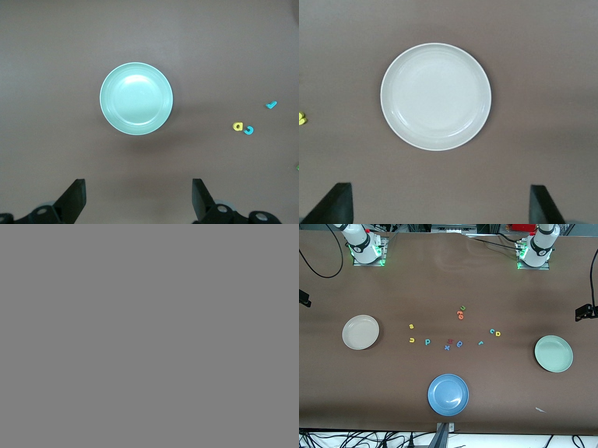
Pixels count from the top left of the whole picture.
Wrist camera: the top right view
Prompt: Relative to the gripper, is the beige plate @ (x=436, y=97) on the left? Return a boolean.
Response: True

Prompt: The beige plate @ (x=436, y=97) — how far ahead of the fingertips along the approach axis, in cm?
Response: 39.5

